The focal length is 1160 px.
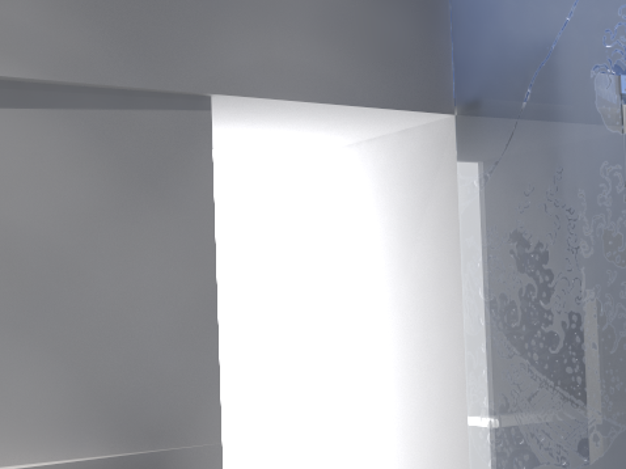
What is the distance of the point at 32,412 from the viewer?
3.43 m

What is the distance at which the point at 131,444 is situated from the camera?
356cm

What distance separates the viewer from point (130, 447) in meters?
3.56

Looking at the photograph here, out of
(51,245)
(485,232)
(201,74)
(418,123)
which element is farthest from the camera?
(418,123)

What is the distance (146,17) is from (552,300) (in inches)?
61.2

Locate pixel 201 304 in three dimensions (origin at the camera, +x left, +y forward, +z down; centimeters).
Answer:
(35, 371, 22)

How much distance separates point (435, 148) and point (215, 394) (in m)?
1.30

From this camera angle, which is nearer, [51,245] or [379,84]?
[51,245]

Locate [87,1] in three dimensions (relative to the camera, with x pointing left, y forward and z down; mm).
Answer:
(663, 3563, -689)

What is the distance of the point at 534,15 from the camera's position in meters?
3.80

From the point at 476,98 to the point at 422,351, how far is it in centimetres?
100

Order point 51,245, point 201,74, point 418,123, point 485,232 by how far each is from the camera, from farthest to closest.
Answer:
1. point 418,123
2. point 485,232
3. point 201,74
4. point 51,245

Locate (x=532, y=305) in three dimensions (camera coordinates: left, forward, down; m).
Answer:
(-0.73, 3.81, 0.24)

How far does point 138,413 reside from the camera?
3580mm

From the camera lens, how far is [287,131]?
4529 millimetres

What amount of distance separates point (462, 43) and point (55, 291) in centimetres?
168

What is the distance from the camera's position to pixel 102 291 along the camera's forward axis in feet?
11.7

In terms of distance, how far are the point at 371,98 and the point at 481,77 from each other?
1.30ft

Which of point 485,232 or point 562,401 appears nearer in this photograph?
point 562,401

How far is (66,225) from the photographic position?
3526mm

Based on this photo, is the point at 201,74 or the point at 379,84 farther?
the point at 379,84

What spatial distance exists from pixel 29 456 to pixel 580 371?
5.46ft

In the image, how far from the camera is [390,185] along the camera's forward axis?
4.63 meters
